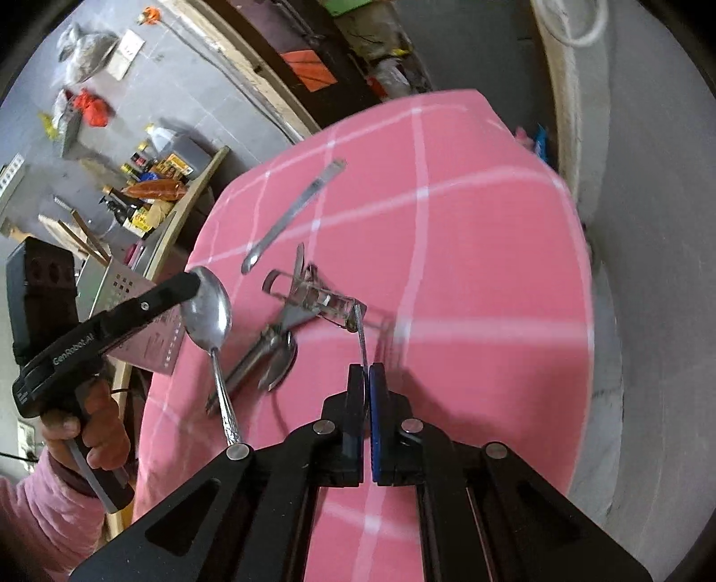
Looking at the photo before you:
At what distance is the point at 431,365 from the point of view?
12.4cm

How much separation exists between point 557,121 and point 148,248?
1332mm

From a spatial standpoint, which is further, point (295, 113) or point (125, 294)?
point (295, 113)

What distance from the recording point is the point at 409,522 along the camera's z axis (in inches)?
3.92

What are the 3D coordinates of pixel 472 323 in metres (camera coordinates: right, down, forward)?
(0.053, 0.010, 0.123)

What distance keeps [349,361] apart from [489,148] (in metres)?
0.176

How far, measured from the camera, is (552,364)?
0.325ft

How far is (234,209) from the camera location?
0.343 meters

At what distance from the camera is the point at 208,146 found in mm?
664

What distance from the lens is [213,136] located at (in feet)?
2.081

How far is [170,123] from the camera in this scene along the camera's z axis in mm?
559

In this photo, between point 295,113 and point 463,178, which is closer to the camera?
point 463,178

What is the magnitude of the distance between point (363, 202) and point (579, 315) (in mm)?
175

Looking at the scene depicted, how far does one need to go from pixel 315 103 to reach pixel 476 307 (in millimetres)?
818

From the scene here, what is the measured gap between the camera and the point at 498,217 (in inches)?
5.56

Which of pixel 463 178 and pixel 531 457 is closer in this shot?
pixel 531 457

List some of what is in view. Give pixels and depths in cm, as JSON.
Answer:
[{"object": "perforated metal holder", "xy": [130, 291], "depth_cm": 24.2}, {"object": "spoon", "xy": [208, 314], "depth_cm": 15.9}, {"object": "fork", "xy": [361, 336], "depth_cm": 13.7}]

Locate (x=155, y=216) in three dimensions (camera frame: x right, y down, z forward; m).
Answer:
(-0.654, -0.273, 0.668)
